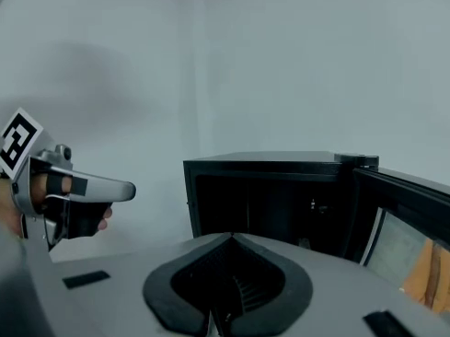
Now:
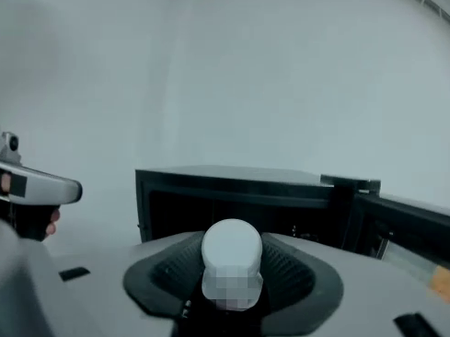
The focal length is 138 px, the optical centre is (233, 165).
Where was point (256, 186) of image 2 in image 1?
[278, 165]
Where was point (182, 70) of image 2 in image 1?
[208, 68]
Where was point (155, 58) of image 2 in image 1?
[181, 61]
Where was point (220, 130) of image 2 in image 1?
[250, 119]
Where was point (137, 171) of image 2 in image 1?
[184, 162]
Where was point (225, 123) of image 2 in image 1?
[254, 112]
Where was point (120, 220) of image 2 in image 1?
[169, 205]
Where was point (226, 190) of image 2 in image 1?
[255, 170]
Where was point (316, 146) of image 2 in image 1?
[343, 126]
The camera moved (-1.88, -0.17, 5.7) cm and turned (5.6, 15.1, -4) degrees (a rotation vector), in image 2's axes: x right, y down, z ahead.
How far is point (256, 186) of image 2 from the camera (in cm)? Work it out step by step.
In image 1: (278, 165)
Lens distortion: small
Without the rotation = (278, 165) rotated by (-5.6, -15.1, 4) degrees = (240, 180)
Shift in x = 240 - 256 = -16 px
Pixels from centre = 240 - 233 = 7 px
Depth = (focal length * move right - pixels from centre * move ahead) / shift = (138 * (-1.88) - 7 * 5.7) / (-16) = (-259.44 - 39.9) / (-16) = -299.34 / (-16) = 18.7 cm
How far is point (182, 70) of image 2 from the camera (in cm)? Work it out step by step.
In image 1: (208, 68)
Lens distortion: too large to triangulate
Depth by eye ~ 57.3 cm
